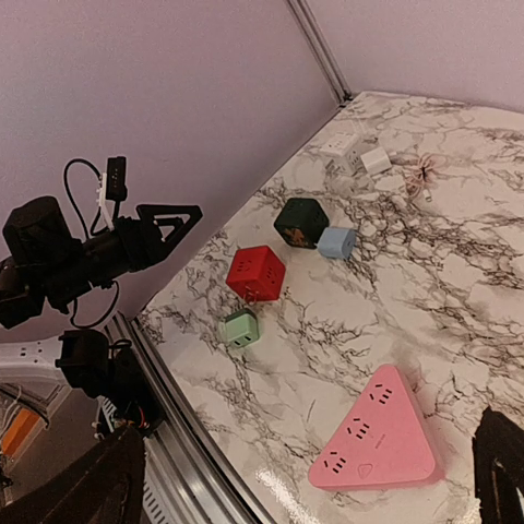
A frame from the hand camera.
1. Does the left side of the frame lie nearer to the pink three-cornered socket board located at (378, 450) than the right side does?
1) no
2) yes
1) no
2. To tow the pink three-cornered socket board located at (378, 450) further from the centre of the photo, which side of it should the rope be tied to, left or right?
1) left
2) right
2) right
